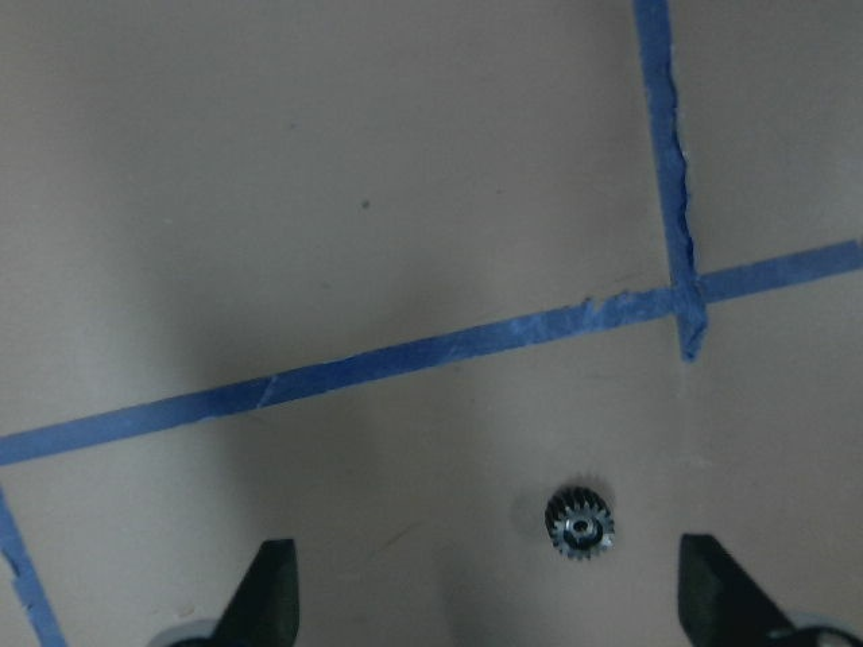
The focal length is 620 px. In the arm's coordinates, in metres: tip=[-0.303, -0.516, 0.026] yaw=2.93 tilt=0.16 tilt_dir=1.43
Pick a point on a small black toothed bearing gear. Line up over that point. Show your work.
Small black toothed bearing gear: pixel (580, 522)
Where the gripper would land: (473, 484)
Offset right in the image ≈ 0.034 m
Offset up in the image ≈ -0.014 m
Image right, in the arm's axes = (cos(yaw), sin(yaw)) = (cos(2.93), sin(2.93)) = (-0.978, 0.210)
Image up, in the arm's axes = (-sin(yaw), cos(yaw)) = (-0.210, -0.978)
Move = offset right × image right + offset up × image up = 0.034 × (-0.978, 0.210) + (-0.014) × (-0.210, -0.978) = (-0.030, 0.021) m
Target = tip + move = (-0.303, -0.516) + (-0.030, 0.021) = (-0.333, -0.495) m
Length of the move = √((-0.030)² + 0.021²) = 0.037 m
Lined up before moving (within 0.02 m)? 0.037 ≥ 0.02, so no
